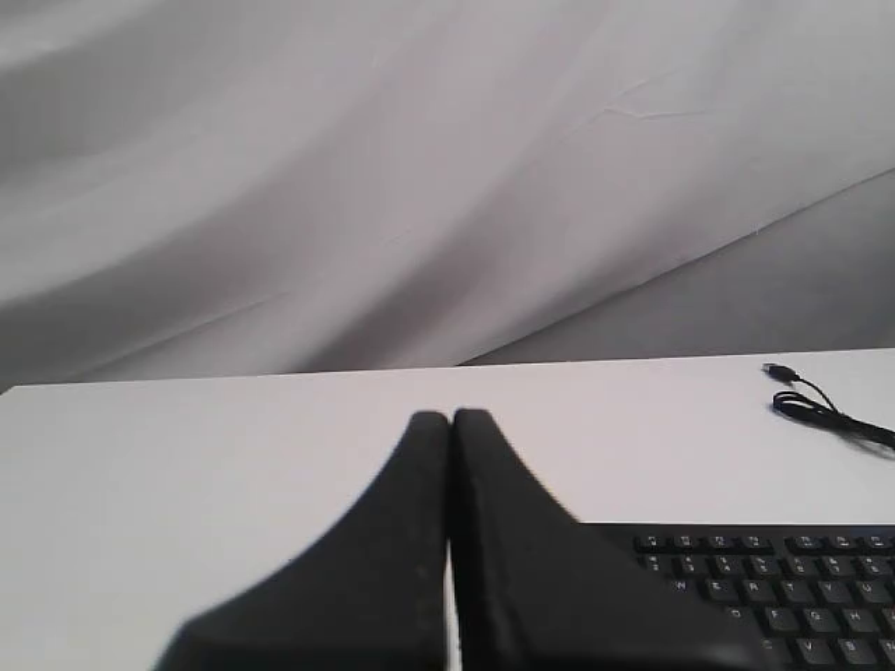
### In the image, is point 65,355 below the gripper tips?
No.

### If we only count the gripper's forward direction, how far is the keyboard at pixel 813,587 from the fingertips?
Approx. 4.9 in.

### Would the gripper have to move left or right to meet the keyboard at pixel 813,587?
Right.

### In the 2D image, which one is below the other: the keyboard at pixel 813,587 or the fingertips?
The keyboard at pixel 813,587.

